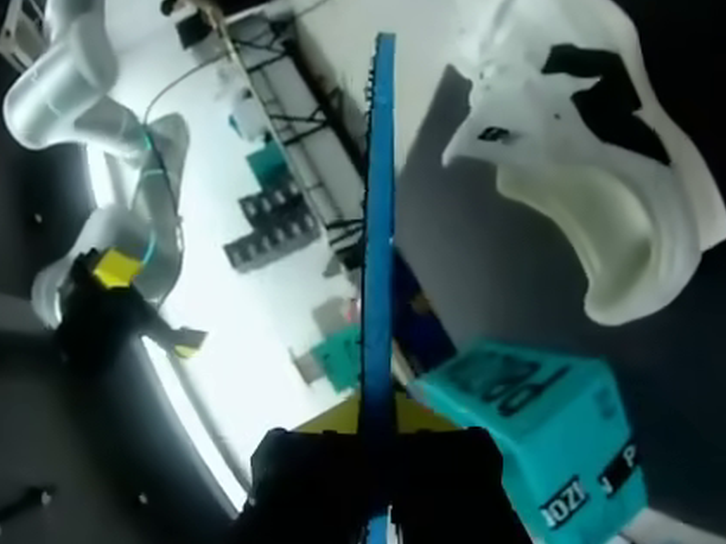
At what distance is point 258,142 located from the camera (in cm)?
305.6

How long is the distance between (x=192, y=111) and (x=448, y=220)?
3.497m

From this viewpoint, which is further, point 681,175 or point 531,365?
point 531,365

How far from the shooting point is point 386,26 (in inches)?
69.86

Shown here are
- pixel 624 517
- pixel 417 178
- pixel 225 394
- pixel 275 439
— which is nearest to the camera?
pixel 275 439

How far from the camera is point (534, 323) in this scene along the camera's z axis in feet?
1.628

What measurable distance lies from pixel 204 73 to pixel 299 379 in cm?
323.0

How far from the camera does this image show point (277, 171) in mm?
2858

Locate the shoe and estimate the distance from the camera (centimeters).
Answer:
(586, 178), 18.4 centimeters

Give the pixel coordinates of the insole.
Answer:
(379, 230)

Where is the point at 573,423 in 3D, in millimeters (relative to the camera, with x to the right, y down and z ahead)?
(236, 177, 340)

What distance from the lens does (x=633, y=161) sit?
0.508 ft

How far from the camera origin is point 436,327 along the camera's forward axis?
2.794 metres

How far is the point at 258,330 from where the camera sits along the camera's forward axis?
3.038m

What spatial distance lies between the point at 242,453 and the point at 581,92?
11.515 ft

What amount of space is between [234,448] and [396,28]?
349.1 centimetres

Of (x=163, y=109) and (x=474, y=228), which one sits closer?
(x=474, y=228)

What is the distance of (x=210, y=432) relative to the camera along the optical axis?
2.920 meters

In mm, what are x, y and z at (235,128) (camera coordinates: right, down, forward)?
(-1184, -1305, 3040)
